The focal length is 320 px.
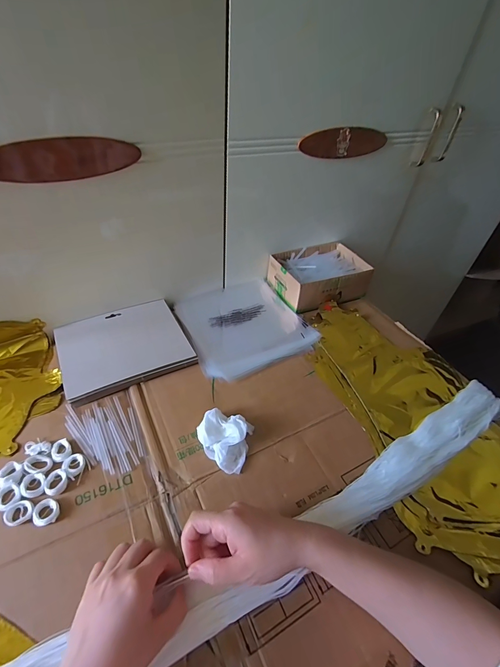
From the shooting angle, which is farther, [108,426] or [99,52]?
[99,52]

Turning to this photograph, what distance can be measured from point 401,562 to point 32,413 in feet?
1.59

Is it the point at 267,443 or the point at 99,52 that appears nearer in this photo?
the point at 267,443

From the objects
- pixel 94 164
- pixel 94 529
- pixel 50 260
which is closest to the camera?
pixel 94 529

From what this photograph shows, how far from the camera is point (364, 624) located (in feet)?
1.05

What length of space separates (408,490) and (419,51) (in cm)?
78.2

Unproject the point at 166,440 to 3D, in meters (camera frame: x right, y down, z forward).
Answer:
(-0.114, 0.145, 0.435)

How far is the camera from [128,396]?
0.48m

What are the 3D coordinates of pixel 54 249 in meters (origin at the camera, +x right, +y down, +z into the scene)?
(-0.385, -0.165, 0.635)

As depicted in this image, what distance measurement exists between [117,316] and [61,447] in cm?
24.4

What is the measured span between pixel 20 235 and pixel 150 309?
10.95 inches

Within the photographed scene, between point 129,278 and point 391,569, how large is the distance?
0.66 m

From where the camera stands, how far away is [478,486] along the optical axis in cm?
43.6

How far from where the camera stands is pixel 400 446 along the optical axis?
0.44 meters

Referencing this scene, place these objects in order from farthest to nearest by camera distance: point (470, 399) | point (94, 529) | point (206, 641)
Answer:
point (470, 399) > point (94, 529) > point (206, 641)

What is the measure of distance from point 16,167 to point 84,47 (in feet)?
2.38

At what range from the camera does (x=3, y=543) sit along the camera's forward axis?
1.107 ft

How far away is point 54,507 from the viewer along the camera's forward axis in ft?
1.19

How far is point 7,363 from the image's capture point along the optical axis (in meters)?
0.51

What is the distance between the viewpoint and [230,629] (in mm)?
306

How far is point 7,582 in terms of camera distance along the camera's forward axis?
314 millimetres

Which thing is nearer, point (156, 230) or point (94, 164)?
point (94, 164)

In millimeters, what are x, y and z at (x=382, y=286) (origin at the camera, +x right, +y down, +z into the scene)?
(486, -172, 1177)
